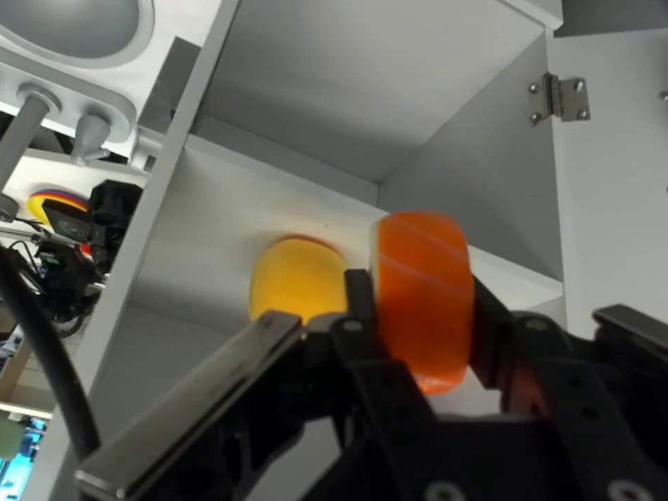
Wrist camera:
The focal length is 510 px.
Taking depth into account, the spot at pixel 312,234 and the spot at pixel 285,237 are 2 centimeters apart.
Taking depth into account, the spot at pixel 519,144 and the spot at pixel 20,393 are 194 centimeters apart.
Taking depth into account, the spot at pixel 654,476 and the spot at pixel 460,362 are 7 centimeters apart.
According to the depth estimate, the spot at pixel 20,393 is 177 centimeters from the camera.
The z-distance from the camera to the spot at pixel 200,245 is 34 centimeters.
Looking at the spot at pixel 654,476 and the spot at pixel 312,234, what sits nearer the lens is the spot at pixel 654,476.
